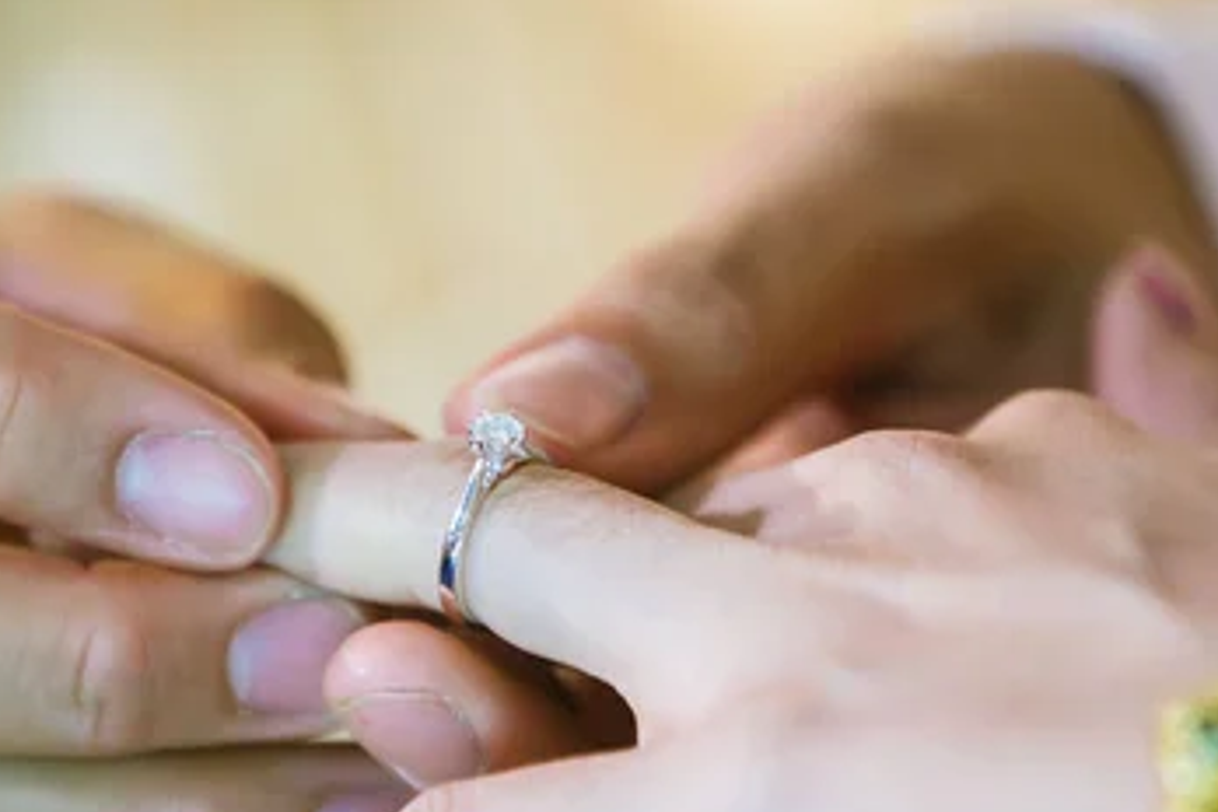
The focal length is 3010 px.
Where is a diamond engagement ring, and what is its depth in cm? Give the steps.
Pixel: (481, 481)
Edge pixels: (446, 614), (509, 414)
Size in pixels = √((509 - 446)² + (614 - 414)²) = 210 px
Real size ≈ 2.4 cm
Distance from the camera = focal length × real size / size in pixels = 3010 × 2.4 / 210 = 34.4 cm
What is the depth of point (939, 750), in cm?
29.0
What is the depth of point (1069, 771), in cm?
28.5
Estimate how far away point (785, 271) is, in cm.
39.8
